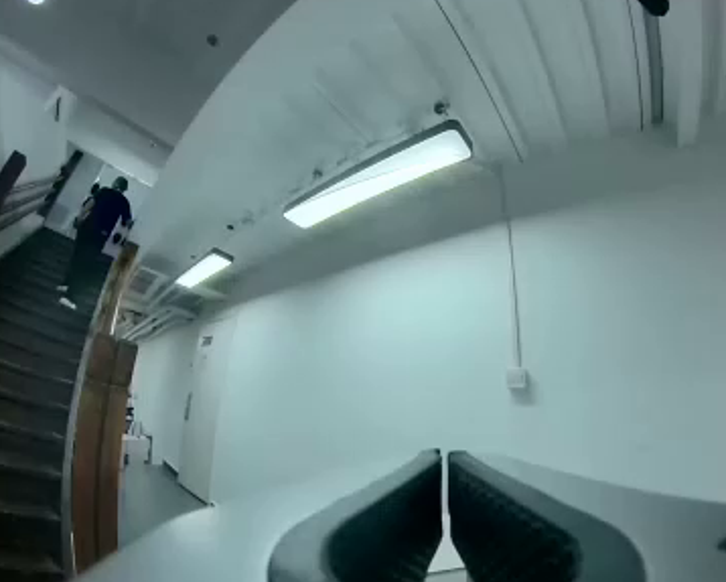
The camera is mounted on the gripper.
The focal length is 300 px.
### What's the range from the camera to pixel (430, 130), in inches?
47.6 in

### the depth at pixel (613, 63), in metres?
0.910 m

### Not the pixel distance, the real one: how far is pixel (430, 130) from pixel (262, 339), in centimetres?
247.0 cm

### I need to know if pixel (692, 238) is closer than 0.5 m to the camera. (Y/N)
N

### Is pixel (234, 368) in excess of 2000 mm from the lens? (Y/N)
Y

